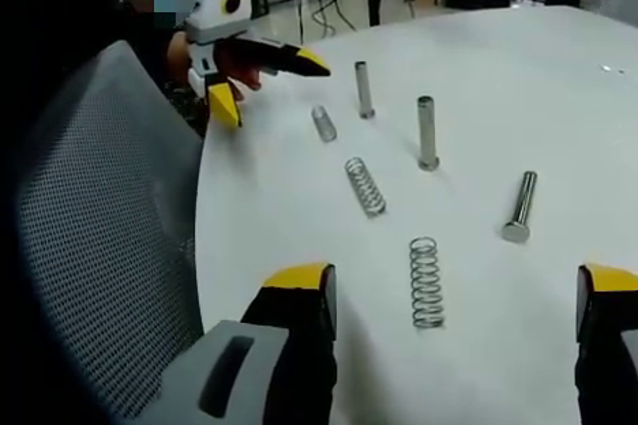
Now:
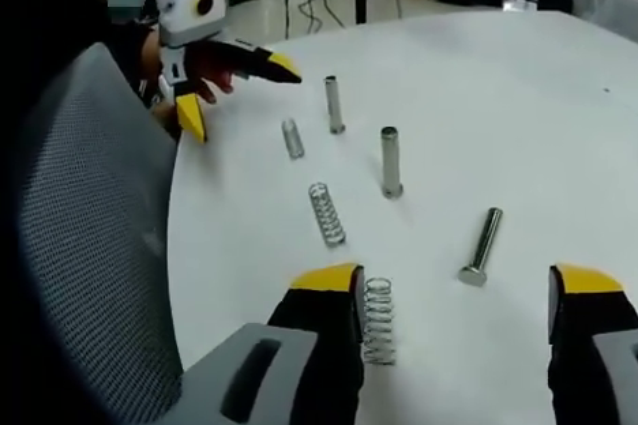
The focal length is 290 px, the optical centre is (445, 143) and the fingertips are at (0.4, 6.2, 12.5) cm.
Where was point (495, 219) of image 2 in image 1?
[530, 181]
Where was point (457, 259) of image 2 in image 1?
[498, 218]
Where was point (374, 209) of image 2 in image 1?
[411, 180]
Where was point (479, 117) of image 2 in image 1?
[503, 98]
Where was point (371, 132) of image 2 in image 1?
[401, 115]
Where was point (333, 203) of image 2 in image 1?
[371, 175]
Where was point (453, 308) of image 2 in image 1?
[498, 264]
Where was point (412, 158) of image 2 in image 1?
[445, 138]
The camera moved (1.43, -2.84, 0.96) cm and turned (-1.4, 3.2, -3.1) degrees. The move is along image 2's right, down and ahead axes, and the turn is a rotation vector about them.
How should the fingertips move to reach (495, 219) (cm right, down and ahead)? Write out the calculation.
Same point in image 1: (530, 181)
Lens distortion: small
With the camera's turn undone = (530, 181) rotated by (1.4, -3.2, 3.1) degrees = (511, 177)
Disparity in y = 177 - 219 = -42 px
Pixels from centre = 177 - 143 = 34 px
Depth = (focal length * move down - pixels from centre * move ahead) / disparity = (290 * (-2.84) - 34 * 0.96) / (-42) = (-823.6 - 32.64) / (-42) = -856.24 / (-42) = 20.4 cm
Right of the camera: about 3.7 cm
Down from the camera: about 5.5 cm
Offset = (right, down, depth) - fingertips = (3.7, 5.5, 20.4) - (0.4, 6.2, 12.5) = (3.3, -0.7, 7.9) cm
Would closing now pinch that exact spot? no
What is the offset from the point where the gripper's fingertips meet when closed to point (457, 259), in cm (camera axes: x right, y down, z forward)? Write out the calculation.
Same point in image 1: (498, 218)
Lens distortion: too large to triangulate
Depth by eye: about 18.1 cm
Right of the camera: about 0.8 cm
Down from the camera: about 7.7 cm
Offset = (right, down, depth) - fingertips = (0.8, 7.7, 18.1) - (0.4, 6.2, 12.5) = (0.4, 1.5, 5.6) cm
Would closing now pinch that exact spot? no
